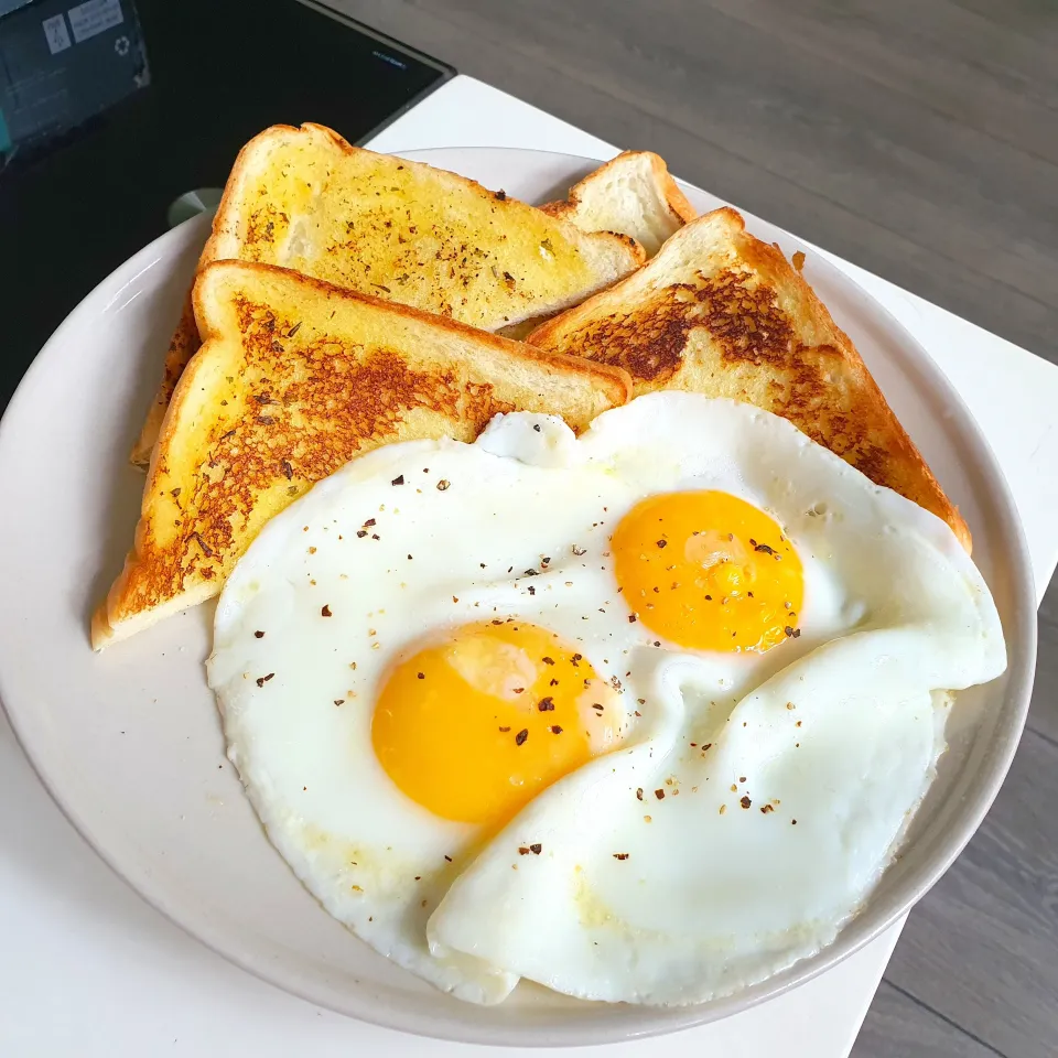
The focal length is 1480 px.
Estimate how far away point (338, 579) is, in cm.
31.0
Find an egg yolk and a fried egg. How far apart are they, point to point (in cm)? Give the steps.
Egg yolk: pixel (490, 720), depth ≈ 29.5 cm
Fried egg: pixel (595, 697), depth ≈ 30.1 cm
Difference in the image plane ≈ 2.1 cm
Depth difference = 30.1 − 29.5 = 0.6 cm
Distance = √(difference in the image plane² + depth difference²) = √(2.1² + 0.6²) = 2.2 cm
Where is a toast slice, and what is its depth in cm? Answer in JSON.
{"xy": [308, 416], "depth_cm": 32.5}
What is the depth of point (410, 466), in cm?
32.4
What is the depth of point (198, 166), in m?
0.42
